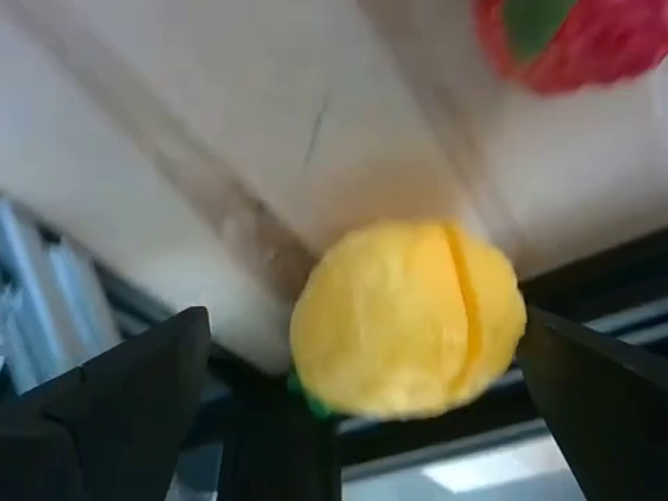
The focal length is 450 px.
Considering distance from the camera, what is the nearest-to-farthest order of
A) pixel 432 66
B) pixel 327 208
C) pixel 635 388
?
pixel 635 388, pixel 432 66, pixel 327 208

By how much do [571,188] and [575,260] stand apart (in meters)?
0.028

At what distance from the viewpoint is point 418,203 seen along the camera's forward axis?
120mm

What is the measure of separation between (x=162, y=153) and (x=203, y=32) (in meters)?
0.032

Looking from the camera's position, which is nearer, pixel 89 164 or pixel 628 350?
pixel 628 350

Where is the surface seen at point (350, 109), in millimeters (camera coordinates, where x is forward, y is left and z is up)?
(101, -4, 31)

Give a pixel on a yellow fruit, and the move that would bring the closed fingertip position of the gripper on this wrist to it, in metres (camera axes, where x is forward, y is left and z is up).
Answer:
[408,319], offset (-0.012, -0.006, 0.003)

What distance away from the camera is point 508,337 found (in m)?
0.101

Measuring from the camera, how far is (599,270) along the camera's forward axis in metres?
0.127

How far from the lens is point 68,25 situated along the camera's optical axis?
8.6 cm

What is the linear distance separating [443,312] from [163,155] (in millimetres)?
75

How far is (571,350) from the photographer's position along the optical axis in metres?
0.088

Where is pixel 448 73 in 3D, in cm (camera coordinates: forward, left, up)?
(9.5, -2.4, 3.7)

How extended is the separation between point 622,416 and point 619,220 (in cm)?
6.7

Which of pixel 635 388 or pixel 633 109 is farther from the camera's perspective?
pixel 633 109

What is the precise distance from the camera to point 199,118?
102 millimetres

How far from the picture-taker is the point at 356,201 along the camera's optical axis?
0.119 m

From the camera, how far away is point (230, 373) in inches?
6.60
